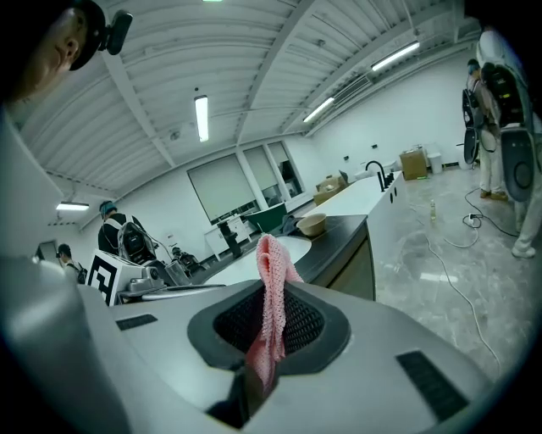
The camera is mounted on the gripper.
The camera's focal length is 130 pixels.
1. what depth is the spot at (375, 165) at
Report lengths in m. Roughly is fine.
3.4 metres.
2. what depth is the spot at (174, 149) at
Report lengths in m. Roughly is fine.
2.4 metres.
3. what depth is the spot at (190, 230) at
Report lengths in m. Roughly is fine.
3.1 metres.
4. what depth is the spot at (190, 146) at
Report lengths in m. Roughly is fine.
2.7 metres.
5. what depth is the spot at (210, 209) at
Report lengths in m. Roughly is fine.
3.4 metres.
6. what depth is the spot at (281, 216) at
Report lengths in m. Roughly is fine.
3.6 metres.
7. Depth of the spot at (362, 279) from the viewer? Report lengths in m. Roughly is fine.
0.4 metres.
8. What's the distance between the spot at (362, 279) and the spot at (174, 149)? Report lengths in m. Roughly is fine.
3.8 metres.
